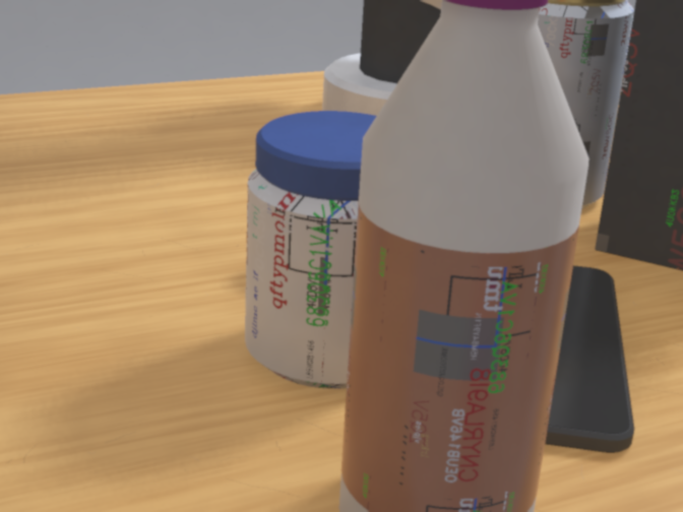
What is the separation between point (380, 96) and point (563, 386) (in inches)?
12.18

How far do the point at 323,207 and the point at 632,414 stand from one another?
0.14 meters

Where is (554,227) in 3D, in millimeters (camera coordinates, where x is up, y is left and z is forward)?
(8, -57, 292)

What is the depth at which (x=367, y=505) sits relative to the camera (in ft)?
1.10

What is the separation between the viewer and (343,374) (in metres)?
0.42

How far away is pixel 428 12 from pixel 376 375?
0.41 m

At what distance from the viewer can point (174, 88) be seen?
78.8 cm

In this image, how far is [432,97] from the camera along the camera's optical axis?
0.29 metres

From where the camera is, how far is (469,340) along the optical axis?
0.979ft

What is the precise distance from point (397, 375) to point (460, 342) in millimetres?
22

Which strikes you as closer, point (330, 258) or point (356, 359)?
point (356, 359)

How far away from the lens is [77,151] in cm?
65.7

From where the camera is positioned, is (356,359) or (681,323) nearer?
(356,359)

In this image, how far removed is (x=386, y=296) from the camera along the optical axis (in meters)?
0.30

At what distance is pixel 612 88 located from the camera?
1.911 ft

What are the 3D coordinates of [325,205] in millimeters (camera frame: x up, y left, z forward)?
(18, 6, 392)

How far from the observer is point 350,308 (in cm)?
40.6

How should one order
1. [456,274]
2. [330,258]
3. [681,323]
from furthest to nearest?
[681,323]
[330,258]
[456,274]

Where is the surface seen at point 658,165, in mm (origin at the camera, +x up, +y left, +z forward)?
(44, -155, 532)

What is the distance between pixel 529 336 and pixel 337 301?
0.375 ft

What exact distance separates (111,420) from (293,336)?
7.4 centimetres

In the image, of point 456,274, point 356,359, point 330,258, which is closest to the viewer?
point 456,274
